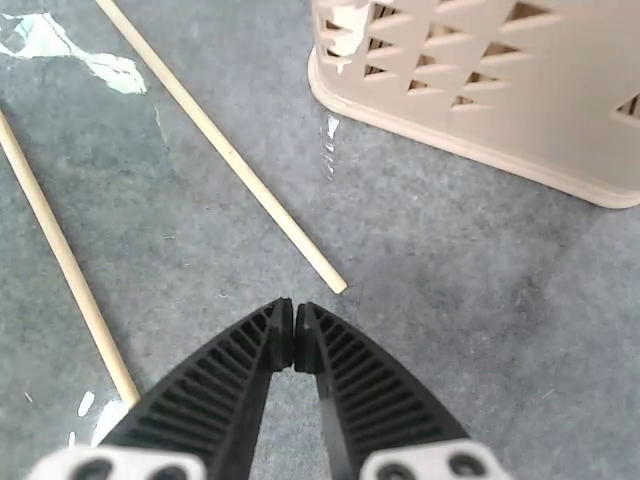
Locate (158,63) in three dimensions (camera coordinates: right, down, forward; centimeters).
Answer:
(-7.2, -7.5, 19.1)

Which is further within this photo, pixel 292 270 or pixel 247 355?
pixel 292 270

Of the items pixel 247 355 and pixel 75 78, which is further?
pixel 75 78

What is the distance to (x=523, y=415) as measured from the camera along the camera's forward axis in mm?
171

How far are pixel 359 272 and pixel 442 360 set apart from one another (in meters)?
0.046

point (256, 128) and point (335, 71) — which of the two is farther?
point (256, 128)

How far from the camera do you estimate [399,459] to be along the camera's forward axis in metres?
0.073

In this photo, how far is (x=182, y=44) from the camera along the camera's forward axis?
193 millimetres

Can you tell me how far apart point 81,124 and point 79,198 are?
3.1 centimetres

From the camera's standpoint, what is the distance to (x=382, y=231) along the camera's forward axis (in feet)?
0.595

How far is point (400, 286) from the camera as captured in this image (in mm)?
178

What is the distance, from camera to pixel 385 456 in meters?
0.073

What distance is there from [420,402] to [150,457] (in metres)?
0.050

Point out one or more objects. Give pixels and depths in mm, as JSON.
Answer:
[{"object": "basket", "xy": [480, 90], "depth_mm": 139}]

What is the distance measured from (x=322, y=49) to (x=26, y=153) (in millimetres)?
130

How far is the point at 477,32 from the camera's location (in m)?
0.114

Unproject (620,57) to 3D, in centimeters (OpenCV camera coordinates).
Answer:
(6.7, -4.2, 10.4)

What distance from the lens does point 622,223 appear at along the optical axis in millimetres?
181
